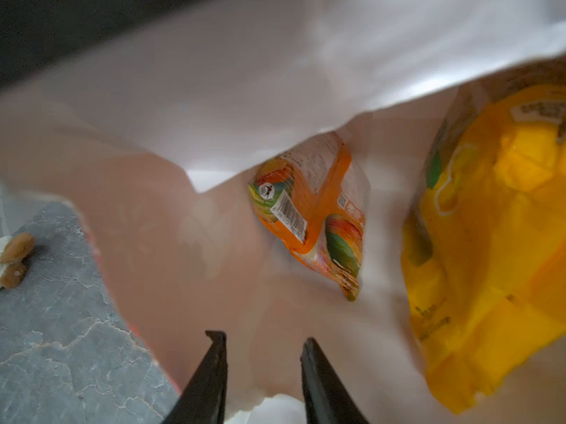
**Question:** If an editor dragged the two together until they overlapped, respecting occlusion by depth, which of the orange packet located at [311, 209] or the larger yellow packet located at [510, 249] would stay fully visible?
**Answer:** the larger yellow packet

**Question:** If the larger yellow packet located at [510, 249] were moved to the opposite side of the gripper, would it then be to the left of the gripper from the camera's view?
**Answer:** yes

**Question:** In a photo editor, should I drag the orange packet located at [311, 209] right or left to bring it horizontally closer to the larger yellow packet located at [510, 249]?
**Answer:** right

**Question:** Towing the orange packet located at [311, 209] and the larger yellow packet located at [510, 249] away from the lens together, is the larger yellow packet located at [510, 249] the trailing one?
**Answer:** yes

